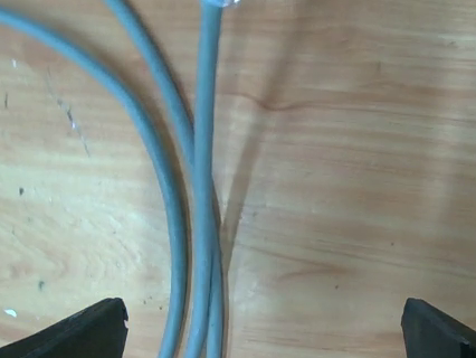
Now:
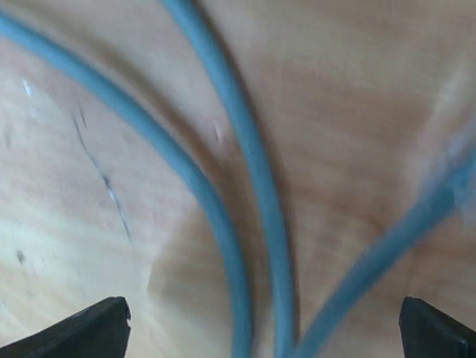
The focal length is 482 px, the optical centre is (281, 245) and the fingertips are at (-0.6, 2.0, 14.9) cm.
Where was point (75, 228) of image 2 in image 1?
[54, 158]
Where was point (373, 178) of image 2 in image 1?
[240, 61]
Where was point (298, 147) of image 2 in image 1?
[185, 54]
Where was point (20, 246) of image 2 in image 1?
[20, 182]
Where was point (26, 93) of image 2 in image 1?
[14, 67]
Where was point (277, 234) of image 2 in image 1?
[184, 122]
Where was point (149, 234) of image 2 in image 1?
[101, 148]
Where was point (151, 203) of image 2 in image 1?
[99, 123]
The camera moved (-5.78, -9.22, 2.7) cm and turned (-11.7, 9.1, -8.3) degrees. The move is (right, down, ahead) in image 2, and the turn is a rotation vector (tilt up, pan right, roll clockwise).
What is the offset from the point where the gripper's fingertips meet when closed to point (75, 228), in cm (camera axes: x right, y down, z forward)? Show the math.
Same point in image 1: (54, 158)
Lens distortion: small
Corrected for the turn = (54, 158) rotated by (11.7, -9.1, 8.3) degrees = (-43, -8)
Shift in y = -8 − 228 = -236 px
Pixels from centre = -8 − 245 = -253 px
Depth = (focal length × move down − pixels from centre × move ahead) / shift = (482 × (-9.22) − (-253) × 2.7) / (-236) = (-4444.04 − (-683.1)) / (-236) = -3760.94 / (-236) = 15.9 cm
Right of the camera = (x − centre x) × depth / focal length = (75 − 281) × 15.9 / 482 = -6.8 cm
Down from the camera = (y − centre y) × depth / focal length = (228 − 245) × 15.9 / 482 = -0.6 cm
From the fingertips = (right, down, depth) − fingertips = (-6.8, -0.6, 15.9) − (-0.6, 2.0, 14.9) = (-6.2, -2.6, 1.0) cm
Would the fingertips close on that exact spot? no
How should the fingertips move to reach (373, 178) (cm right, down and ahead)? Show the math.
Same point in image 1: (240, 61)
Lens distortion: small
Corrected for the turn = (240, 61) rotated by (11.7, -9.1, 8.3) degrees = (191, -80)
Shift in y = -80 − 178 = -258 px
Pixels from centre = -80 − 245 = -325 px
Depth = (focal length × move down − pixels from centre × move ahead) / shift = (482 × (-9.22) − (-325) × 2.7) / (-258) = (-4444.04 − (-877.5)) / (-258) = -3566.54 / (-258) = 13.8 cm
Right of the camera = (x − centre x) × depth / focal length = (373 − 281) × 13.8 / 482 = 2.6 cm
Down from the camera = (y − centre y) × depth / focal length = (178 − 245) × 13.8 / 482 = -1.9 cm
From the fingertips = (right, down, depth) − fingertips = (2.6, -1.9, 13.8) − (-0.6, 2.0, 14.9) = (3.2, -3.9, -1.1) cm
Would the fingertips close on that exact spot? no
